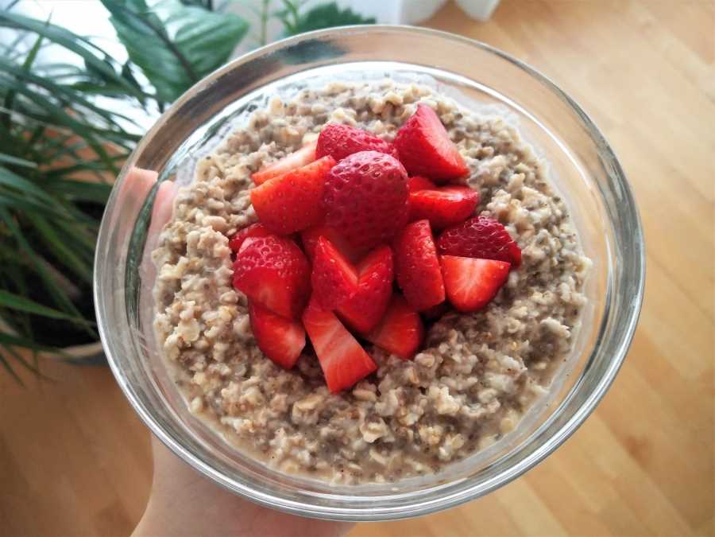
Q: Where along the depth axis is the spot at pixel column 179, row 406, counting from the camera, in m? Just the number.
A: 0.371
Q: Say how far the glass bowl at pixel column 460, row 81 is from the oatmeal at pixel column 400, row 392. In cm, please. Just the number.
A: 14.4
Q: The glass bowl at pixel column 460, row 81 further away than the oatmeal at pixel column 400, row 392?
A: Yes
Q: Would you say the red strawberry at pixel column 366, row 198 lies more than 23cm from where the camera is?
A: Yes
